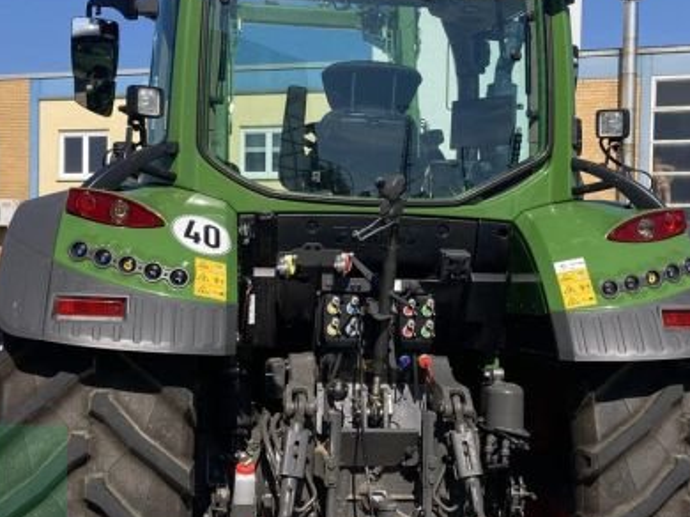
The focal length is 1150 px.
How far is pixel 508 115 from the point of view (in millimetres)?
4589

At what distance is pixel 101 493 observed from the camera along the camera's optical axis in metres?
3.59

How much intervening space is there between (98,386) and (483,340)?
5.26 ft

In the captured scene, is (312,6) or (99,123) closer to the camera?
(312,6)

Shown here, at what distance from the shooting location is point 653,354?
12.2 feet

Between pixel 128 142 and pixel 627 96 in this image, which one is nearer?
pixel 128 142

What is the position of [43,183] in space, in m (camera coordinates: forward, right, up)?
(29.80, -7.74, 1.92)

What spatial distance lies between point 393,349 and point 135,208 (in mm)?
1064

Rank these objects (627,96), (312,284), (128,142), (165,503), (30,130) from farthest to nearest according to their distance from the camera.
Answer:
1. (30,130)
2. (627,96)
3. (128,142)
4. (312,284)
5. (165,503)

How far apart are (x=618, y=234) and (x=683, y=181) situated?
22.5 m

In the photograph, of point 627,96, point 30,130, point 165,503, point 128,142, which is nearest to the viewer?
point 165,503

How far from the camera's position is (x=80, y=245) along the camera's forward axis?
376 centimetres

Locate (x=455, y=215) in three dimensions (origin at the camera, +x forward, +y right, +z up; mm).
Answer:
(4391, 424, 165)

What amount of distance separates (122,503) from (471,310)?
1.60 metres

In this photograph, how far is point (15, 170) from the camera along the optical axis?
30.0 m

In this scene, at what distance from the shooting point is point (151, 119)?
4.75 meters

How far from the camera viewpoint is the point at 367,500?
392 cm

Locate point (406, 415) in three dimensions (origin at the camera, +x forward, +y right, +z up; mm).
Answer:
(4046, 217, -556)

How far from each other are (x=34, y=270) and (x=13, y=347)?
265mm

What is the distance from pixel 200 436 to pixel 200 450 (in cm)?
5

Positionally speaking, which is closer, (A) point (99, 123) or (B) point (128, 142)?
(B) point (128, 142)

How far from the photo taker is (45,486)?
3.63 metres

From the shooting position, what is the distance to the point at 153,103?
4.49 metres
